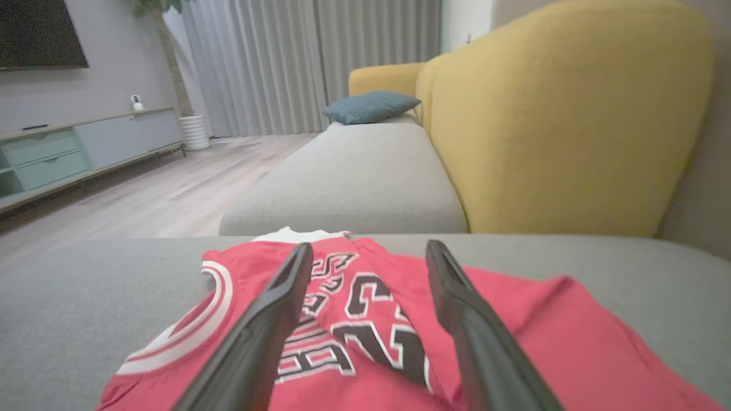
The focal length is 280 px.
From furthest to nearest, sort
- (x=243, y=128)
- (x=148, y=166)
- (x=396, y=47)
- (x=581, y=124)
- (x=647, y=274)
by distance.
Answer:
1. (x=243, y=128)
2. (x=396, y=47)
3. (x=148, y=166)
4. (x=581, y=124)
5. (x=647, y=274)

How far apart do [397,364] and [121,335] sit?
0.262 m

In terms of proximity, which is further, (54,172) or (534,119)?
(54,172)

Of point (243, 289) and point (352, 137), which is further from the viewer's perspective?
point (352, 137)

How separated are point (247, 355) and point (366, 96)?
1883 mm

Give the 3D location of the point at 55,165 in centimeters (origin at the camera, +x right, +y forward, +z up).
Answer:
(-199.8, 171.4, 40.6)

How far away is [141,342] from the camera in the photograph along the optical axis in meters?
0.251

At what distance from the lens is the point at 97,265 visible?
394 mm

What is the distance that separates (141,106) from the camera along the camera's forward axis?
103.41 inches

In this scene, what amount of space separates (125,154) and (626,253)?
117.08 inches

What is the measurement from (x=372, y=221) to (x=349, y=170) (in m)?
0.217

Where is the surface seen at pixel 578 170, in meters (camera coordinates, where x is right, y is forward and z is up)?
(0.331, 0.430, 0.089)

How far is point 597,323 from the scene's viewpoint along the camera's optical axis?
223mm

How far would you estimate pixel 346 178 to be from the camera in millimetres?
681

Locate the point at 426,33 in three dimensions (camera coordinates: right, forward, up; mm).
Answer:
(669, 3072, 2155)

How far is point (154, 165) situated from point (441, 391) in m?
3.302

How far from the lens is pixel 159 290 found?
1.051ft

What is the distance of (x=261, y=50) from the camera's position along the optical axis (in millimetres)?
3310

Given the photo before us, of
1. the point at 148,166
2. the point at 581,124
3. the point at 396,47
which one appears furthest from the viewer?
the point at 396,47

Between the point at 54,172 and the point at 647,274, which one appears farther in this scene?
the point at 54,172

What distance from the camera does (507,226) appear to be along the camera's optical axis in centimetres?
50.4

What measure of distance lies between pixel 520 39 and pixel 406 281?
42.3 cm

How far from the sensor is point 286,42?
3.238m
